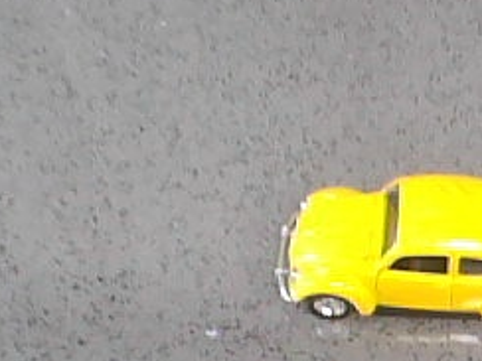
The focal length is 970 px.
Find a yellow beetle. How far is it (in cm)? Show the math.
Location: (439, 243)
Edge pixels: (432, 310), (436, 174)
Size in pixels = √((436 − 432)² + (310 − 174)²) = 136 px
True size ≈ 4.8 cm
Distance from the camera = focal length × true size ÷ size in pixels = 970 × 4.8 ÷ 136 = 34.2 cm
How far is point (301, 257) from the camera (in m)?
0.34
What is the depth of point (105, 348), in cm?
34.5
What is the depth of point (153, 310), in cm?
35.4
